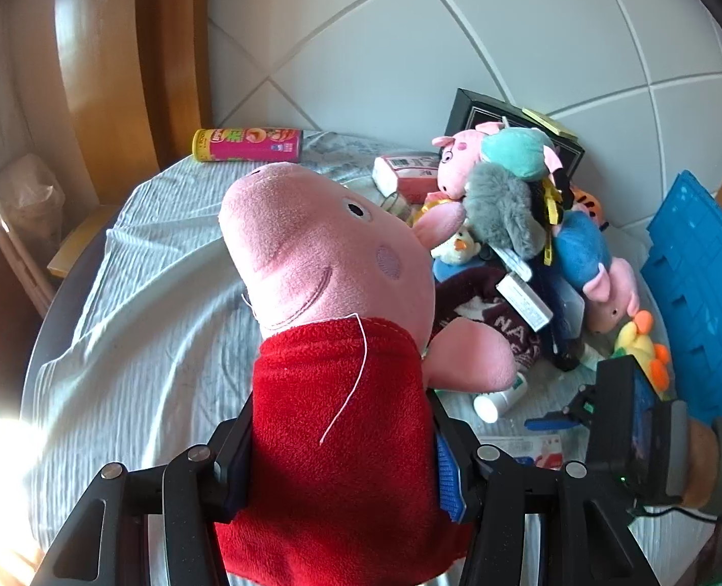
depth to the pig plush near (336, 350) = 0.095 m
depth to the bed near (148, 350) = 0.288 m
depth to pixel (264, 401) = 0.090 m
depth to pixel (184, 530) = 0.043 m
